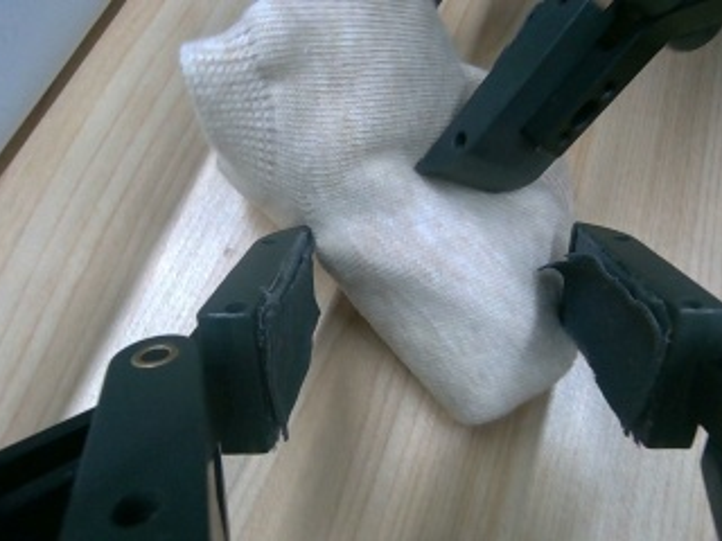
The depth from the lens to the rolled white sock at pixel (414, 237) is 92 mm.
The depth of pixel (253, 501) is 102 mm.
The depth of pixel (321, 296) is 116 mm.
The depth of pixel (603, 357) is 76 mm.
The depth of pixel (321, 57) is 83 mm.
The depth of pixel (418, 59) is 92 mm.
